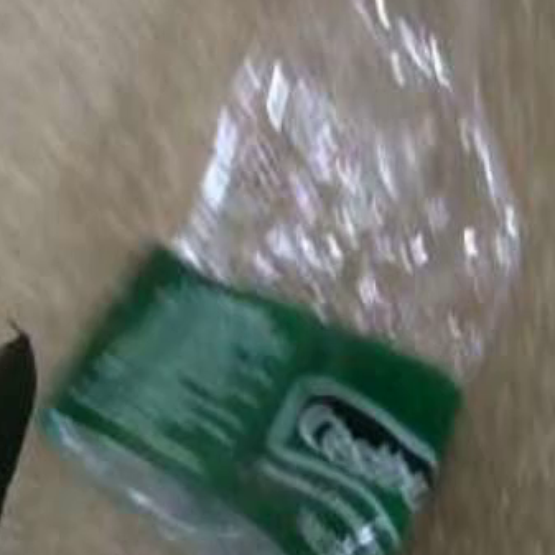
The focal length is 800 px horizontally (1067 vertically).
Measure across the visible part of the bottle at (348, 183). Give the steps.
Physical size ≈ 8.3 cm
Edges: (222, 112), (513, 276)
Size in the image = √((513 − 222)² + (276 − 112)²) = 334 px
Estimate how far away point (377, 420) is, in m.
0.17
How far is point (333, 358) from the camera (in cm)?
17.6
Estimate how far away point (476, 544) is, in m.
0.18
